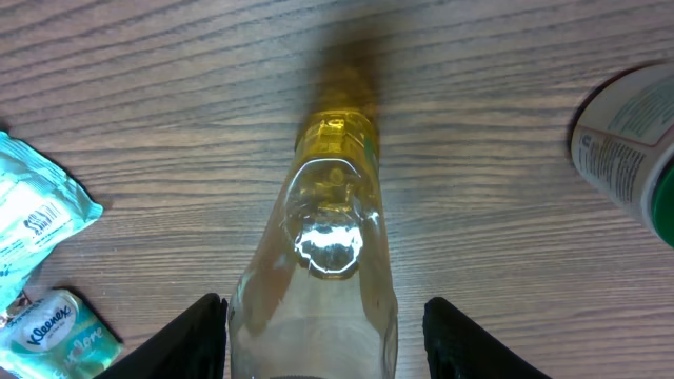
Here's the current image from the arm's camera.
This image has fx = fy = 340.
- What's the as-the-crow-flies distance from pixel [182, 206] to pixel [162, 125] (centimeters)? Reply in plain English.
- As the crow flies, pixel [182, 206] to pixel [162, 125] is 5.4 centimeters.
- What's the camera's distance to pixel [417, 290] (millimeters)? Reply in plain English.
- The camera sees pixel [417, 290] at a depth of 242 millimeters.
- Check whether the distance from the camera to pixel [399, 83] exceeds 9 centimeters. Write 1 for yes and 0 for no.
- 1
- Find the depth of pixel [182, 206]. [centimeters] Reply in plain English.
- The range from the camera to pixel [182, 206] is 21.9 centimeters.
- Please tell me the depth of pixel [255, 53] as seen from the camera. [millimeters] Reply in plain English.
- Measured from the camera, pixel [255, 53] is 170 millimeters away.
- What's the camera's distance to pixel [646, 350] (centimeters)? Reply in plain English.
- From where the picture was taken, pixel [646, 350] is about 25.8 centimeters away.
